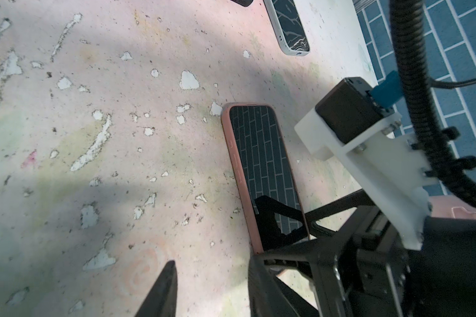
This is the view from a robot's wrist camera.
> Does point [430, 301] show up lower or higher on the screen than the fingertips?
Lower.
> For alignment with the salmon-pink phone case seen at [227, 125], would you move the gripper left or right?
right
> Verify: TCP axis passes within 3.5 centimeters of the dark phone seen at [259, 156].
No.
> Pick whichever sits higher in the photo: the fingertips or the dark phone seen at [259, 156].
The dark phone seen at [259, 156].
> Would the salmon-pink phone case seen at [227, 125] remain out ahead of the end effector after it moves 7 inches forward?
No.
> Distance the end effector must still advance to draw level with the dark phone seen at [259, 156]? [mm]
117
